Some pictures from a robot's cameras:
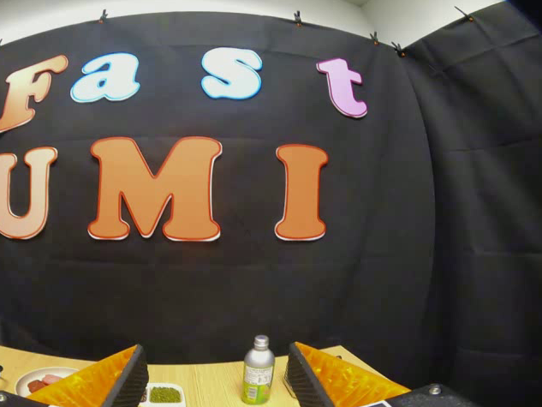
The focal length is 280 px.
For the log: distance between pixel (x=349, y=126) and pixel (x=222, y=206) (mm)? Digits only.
539
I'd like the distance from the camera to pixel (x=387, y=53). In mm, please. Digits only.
1046
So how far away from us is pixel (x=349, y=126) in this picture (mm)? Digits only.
911
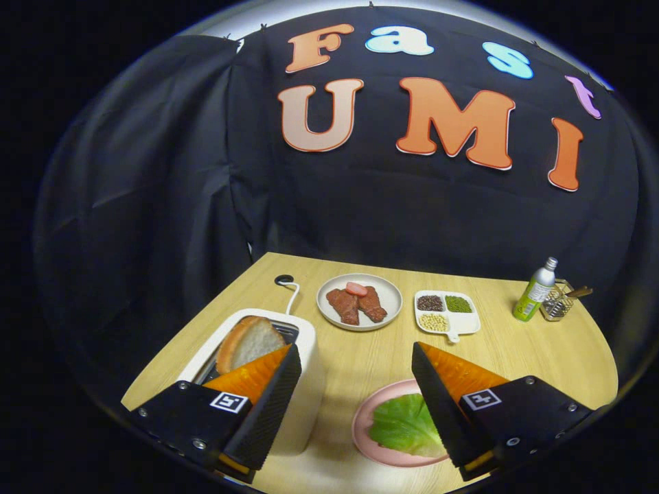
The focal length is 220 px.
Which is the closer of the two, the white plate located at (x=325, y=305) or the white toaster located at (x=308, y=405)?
white toaster
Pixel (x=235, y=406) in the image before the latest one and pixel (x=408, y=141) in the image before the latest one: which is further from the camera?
pixel (x=408, y=141) in the image before the latest one
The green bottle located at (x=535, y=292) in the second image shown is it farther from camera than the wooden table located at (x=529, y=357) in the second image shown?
yes
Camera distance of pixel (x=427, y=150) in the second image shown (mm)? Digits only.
575
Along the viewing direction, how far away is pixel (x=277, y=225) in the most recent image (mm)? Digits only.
982
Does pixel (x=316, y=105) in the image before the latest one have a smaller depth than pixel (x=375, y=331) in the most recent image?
no
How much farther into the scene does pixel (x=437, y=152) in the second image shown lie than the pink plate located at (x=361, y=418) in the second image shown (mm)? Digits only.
335
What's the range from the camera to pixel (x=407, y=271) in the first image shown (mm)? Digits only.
900
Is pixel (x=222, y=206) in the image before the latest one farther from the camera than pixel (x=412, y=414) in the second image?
yes
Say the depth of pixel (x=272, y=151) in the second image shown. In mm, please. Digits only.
805
